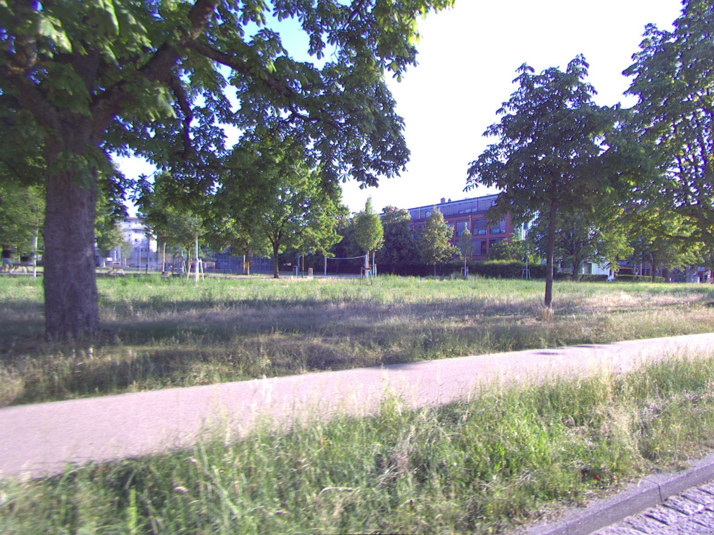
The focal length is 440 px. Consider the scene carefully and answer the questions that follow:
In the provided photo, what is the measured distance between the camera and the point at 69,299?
20.4 ft

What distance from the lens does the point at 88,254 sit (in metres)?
6.54

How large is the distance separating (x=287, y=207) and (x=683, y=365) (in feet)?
92.3

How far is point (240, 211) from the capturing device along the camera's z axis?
9896 mm

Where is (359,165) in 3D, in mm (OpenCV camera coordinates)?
(50, -1861, 8389)

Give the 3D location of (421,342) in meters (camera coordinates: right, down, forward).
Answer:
(1.04, 1.16, 7.01)

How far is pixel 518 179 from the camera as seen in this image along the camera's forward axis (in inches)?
405

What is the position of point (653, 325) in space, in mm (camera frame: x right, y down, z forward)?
(6836, 1288, 9827)

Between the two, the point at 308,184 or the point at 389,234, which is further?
the point at 389,234

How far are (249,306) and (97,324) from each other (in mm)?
4354

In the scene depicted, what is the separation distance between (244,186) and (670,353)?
9.41m

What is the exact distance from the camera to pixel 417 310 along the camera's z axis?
11.0 meters

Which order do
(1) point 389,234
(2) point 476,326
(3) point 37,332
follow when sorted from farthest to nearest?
(1) point 389,234 > (2) point 476,326 > (3) point 37,332

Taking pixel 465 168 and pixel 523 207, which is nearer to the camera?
pixel 465 168

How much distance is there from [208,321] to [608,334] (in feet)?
25.3

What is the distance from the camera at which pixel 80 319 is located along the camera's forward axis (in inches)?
246

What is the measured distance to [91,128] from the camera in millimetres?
6428

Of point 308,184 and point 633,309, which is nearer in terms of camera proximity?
point 633,309

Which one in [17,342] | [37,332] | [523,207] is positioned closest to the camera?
[17,342]

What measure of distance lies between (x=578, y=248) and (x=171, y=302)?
44.7 m

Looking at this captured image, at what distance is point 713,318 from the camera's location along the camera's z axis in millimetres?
11951

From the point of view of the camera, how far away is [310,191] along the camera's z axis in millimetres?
31576

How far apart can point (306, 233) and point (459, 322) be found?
2578 centimetres
